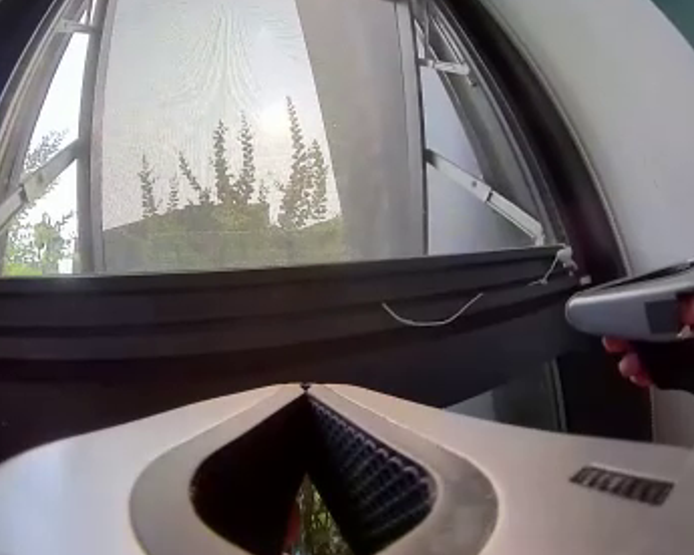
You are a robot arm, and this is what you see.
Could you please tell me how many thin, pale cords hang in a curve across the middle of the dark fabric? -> One cord.
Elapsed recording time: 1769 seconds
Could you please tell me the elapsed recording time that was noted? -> 1769 seconds
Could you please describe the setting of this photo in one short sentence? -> It is indoors, facing a window with plants visible outside.
What distance is the screen at column 258, row 103 from the camera at? Round it. -> Approximately 51 cm.
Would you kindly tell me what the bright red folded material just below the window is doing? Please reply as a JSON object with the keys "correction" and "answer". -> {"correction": "The folded material below the window is dark, nearly black, not bright red.", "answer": "It stretches across the photo beneath the window."}
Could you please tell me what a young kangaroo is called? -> A joey.
Between pixel column 196, row 53 and the screen at column 258, row 103, how far is it? Round it. -> Approximately 16 cm.
